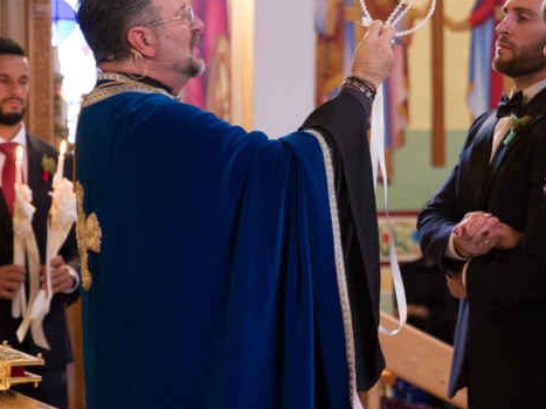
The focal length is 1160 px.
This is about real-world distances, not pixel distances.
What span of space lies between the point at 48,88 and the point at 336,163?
11.1ft

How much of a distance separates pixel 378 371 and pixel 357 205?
1.29 feet

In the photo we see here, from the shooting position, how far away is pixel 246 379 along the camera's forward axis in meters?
2.62

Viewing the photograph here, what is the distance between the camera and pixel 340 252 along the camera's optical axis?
267 centimetres

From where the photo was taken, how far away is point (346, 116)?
107 inches

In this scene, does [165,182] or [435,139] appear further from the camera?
[435,139]

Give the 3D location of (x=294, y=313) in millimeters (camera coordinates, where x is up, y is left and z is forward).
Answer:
(-246, -48, 2636)

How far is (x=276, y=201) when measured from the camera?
2649mm

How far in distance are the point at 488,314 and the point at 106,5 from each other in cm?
125

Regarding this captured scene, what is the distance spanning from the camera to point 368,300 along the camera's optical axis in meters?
2.71

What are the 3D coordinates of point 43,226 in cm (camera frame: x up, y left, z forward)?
(-8, 82, 427)

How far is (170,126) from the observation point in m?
2.71

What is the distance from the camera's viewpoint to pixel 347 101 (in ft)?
8.94

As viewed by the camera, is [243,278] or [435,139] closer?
[243,278]

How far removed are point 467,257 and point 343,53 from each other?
21.9ft

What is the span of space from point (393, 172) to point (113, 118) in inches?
275

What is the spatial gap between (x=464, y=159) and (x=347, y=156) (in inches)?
32.8

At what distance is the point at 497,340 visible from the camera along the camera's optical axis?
2.98 meters

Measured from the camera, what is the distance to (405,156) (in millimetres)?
9697

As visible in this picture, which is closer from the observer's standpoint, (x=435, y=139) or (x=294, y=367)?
(x=294, y=367)

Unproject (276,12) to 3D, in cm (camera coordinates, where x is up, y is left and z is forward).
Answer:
(85, -2, 512)
